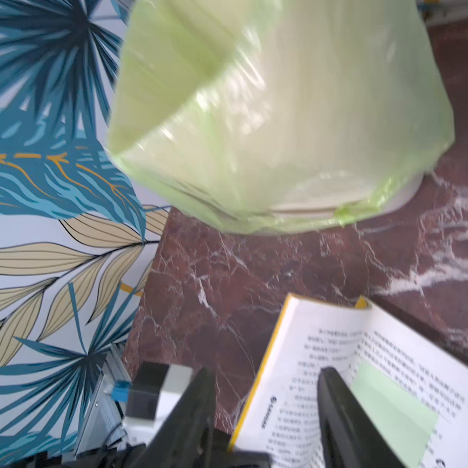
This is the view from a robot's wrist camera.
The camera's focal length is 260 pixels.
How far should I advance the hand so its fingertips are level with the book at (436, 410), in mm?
87 millimeters
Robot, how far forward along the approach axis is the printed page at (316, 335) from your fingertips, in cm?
10.7 centimeters
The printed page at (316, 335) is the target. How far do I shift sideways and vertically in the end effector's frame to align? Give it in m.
right by 0.044 meters / down by 0.094 meters
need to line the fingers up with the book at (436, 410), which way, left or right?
right
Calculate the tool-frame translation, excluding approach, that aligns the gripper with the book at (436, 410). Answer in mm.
right by 158 millimeters / down by 161 millimeters
